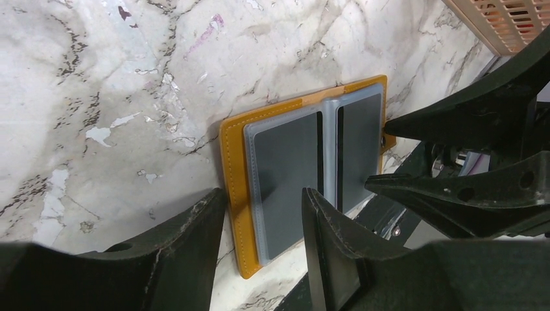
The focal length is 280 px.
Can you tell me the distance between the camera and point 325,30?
17.2 centimetres

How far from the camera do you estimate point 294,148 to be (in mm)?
170

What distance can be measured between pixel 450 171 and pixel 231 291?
0.330m

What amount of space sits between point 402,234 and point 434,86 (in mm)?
174

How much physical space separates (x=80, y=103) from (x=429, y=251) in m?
0.117

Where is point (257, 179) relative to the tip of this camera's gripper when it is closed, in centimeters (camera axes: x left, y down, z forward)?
(0.4, -0.7, 0.9)

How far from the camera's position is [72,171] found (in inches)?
4.13

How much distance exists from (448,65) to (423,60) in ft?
0.219

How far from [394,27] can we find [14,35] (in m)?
0.228

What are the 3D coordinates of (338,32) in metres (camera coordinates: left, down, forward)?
(-0.039, -0.081, 0.180)

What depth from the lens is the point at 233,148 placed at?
0.143 m

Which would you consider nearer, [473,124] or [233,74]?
[233,74]

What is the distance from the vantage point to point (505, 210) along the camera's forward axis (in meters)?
0.146

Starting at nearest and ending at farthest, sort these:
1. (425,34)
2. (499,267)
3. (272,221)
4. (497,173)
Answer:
(499,267)
(497,173)
(272,221)
(425,34)

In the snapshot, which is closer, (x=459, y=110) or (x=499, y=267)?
(x=499, y=267)

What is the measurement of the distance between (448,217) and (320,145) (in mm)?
94

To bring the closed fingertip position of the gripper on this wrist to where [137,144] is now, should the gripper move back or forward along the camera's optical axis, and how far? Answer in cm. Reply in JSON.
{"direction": "back", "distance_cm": 3.1}

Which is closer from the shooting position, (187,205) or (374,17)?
(187,205)

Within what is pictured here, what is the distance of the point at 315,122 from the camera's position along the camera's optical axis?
0.175 meters

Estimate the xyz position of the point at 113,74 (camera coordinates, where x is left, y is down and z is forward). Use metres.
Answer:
(0.063, -0.032, 0.106)

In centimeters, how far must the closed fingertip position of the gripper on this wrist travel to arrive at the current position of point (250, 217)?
2.3

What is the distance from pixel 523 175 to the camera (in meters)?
0.121

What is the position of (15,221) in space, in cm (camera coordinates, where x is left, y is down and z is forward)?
(9.2, 2.2, 9.8)

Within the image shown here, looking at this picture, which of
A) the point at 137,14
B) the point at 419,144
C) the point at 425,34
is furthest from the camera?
the point at 419,144

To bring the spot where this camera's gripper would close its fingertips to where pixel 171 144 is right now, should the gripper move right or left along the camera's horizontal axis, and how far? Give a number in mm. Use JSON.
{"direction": "left", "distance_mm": 41}

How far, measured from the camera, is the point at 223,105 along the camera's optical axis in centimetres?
14.0

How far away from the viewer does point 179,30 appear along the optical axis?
11.7 cm
